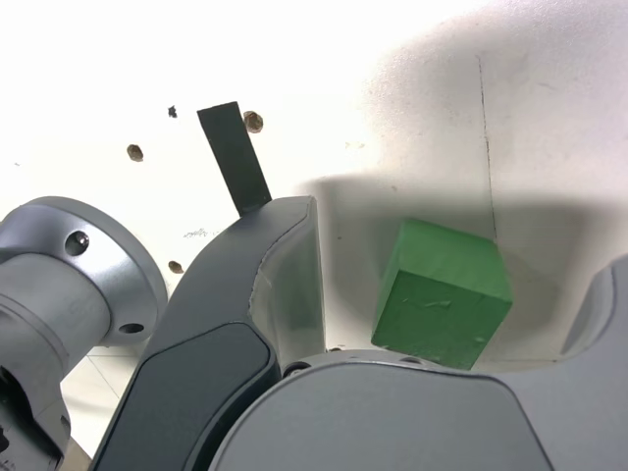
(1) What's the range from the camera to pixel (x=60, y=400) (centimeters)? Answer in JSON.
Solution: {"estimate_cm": 18.8}
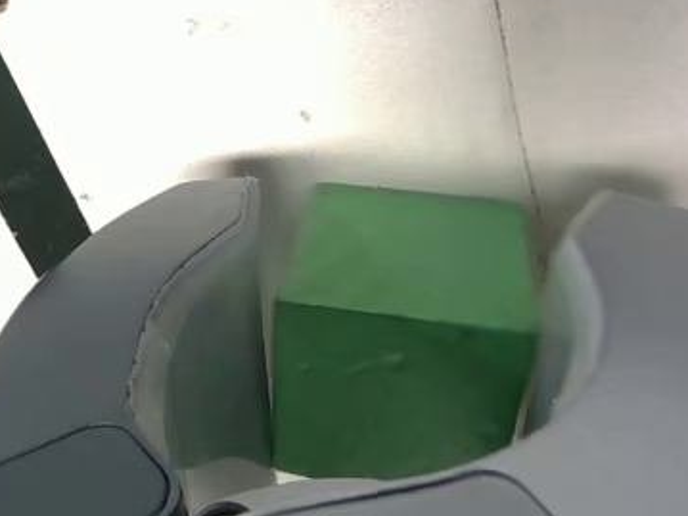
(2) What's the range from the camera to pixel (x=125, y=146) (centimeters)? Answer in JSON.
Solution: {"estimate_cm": 14.8}
